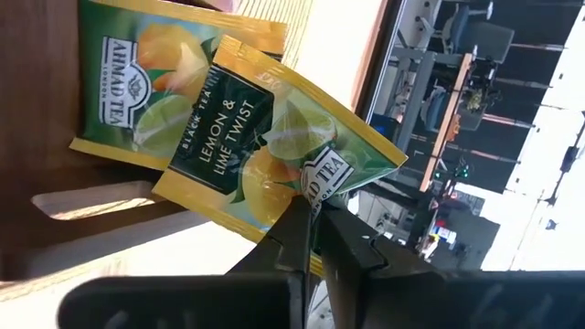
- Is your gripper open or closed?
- My gripper is closed on a tea sachet.
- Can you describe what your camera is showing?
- My black gripper is holding a green and yellow Ahmad Tea sachet in front of a similar one by a dark wooden surface, with a cluttered room in the background.
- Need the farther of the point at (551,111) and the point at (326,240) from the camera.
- The point at (551,111).
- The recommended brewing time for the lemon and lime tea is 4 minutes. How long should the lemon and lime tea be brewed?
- 4 minutes
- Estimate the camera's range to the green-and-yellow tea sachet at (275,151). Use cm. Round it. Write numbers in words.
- Ten centimetres.
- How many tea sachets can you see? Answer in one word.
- Two
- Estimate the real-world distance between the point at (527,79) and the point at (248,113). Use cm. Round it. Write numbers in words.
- Four hundred thirty-eight centimetres.
